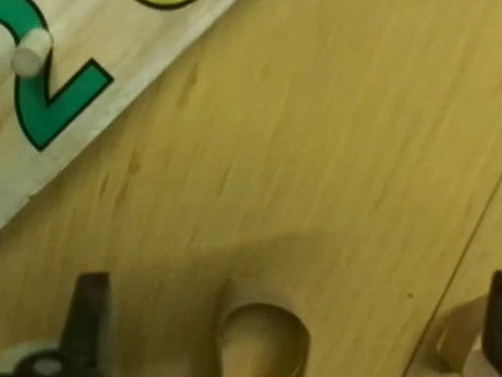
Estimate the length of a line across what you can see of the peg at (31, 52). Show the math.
True size ≈ 1.3 cm
Opposite edges: (20, 76), (43, 29)
Apparent size = √((43 - 20)² + (76 - 29)²) = 52 px
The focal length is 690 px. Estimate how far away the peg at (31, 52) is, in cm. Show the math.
Distance = focal length × true size / apparent size = 690 × 1.3 / 52 = 17.2 cm
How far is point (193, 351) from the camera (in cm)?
22.5
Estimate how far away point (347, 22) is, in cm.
18.2
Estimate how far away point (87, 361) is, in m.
0.12
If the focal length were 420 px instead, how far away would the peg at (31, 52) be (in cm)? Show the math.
Distance = focal length × true size / apparent size = 420 × 1.3 / 52 = 10.5 cm
